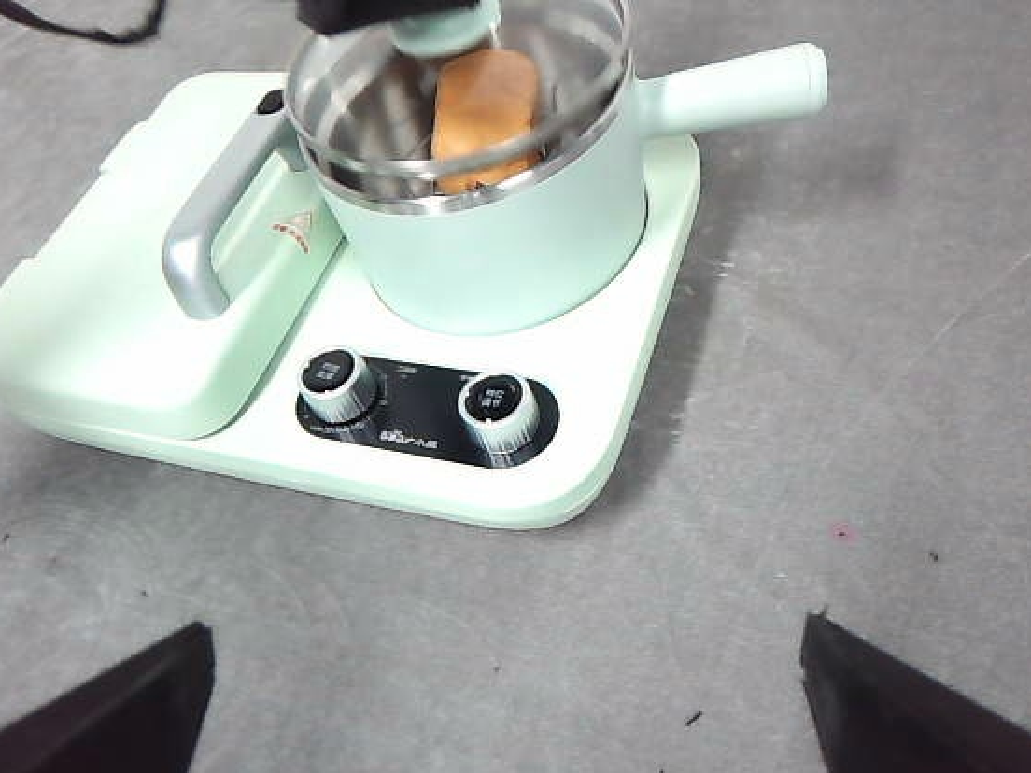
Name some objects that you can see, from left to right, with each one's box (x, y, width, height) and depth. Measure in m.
mint green pot: [312, 45, 515, 289], 0.370 m
brown bread: [431, 49, 109, 145], 0.368 m

